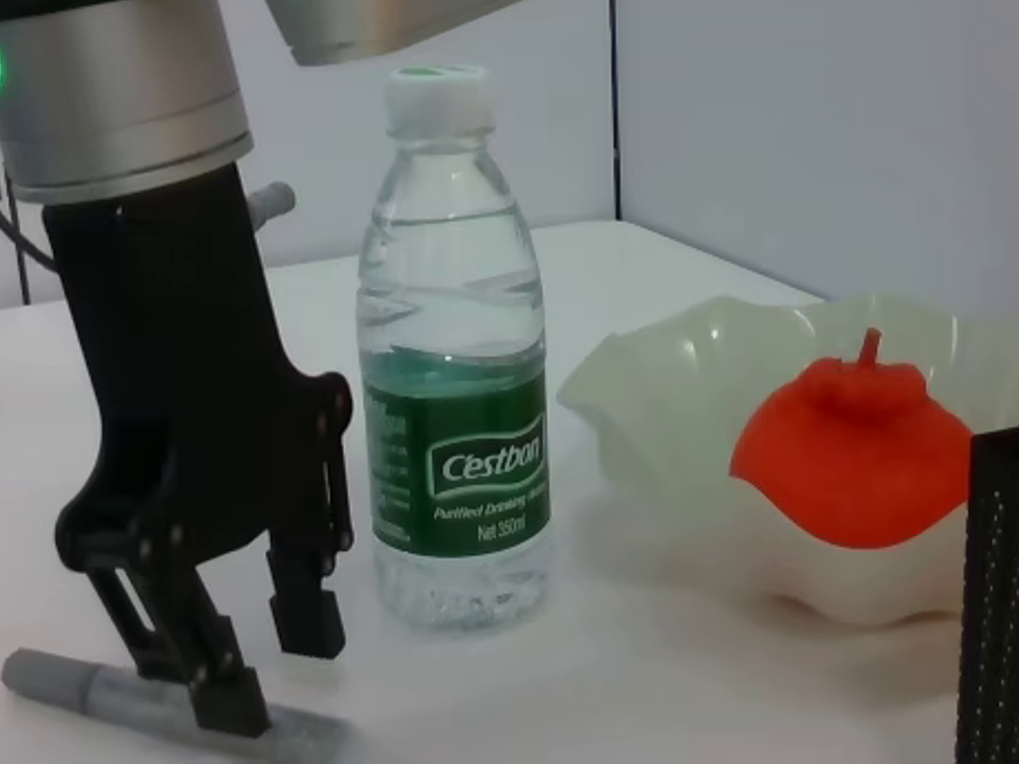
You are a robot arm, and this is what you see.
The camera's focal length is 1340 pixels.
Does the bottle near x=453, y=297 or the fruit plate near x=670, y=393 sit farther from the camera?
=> For the bottle near x=453, y=297 versus the fruit plate near x=670, y=393, the deeper object is the fruit plate.
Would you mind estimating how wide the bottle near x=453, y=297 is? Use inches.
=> The bottle near x=453, y=297 measures 2.3in across.
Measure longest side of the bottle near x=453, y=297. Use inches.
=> The longest side of the bottle near x=453, y=297 is approximately 7.0in.
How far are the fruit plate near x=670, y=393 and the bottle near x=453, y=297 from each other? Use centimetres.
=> The distance from the fruit plate near x=670, y=393 to the bottle near x=453, y=297 is 15.8cm.
